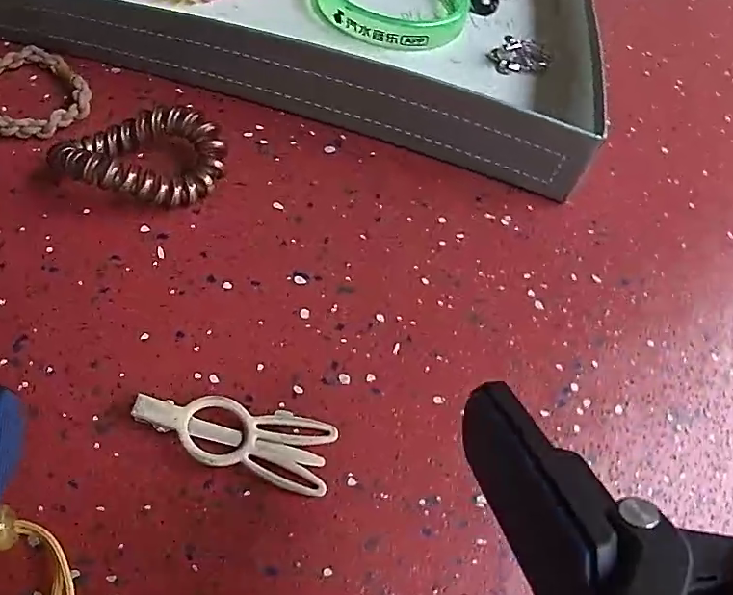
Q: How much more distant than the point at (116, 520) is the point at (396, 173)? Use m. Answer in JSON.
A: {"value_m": 0.077}
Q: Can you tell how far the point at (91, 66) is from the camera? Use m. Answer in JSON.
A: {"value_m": 0.217}
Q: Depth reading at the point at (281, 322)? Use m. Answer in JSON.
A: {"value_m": 0.178}
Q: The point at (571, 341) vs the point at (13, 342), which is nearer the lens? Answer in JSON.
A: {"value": "point at (13, 342)"}
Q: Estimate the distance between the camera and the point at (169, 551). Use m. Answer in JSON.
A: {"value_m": 0.138}
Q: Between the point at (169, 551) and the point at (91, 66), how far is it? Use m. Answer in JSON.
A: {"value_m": 0.194}
